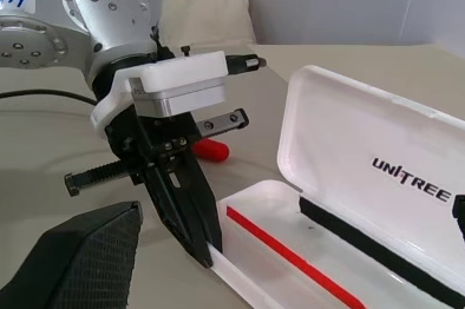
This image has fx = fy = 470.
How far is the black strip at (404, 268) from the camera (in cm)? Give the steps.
True size ≈ 14.1 cm
Edges: (300, 203), (464, 306)
Size in pixels = √((464 - 300)² + (306 - 203)²) = 194 px
Depth = focal length × true size / size in pixels = 470 × 14.1 / 194 = 34.2 cm
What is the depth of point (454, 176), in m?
0.27
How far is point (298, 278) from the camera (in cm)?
31.4
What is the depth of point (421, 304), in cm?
29.9
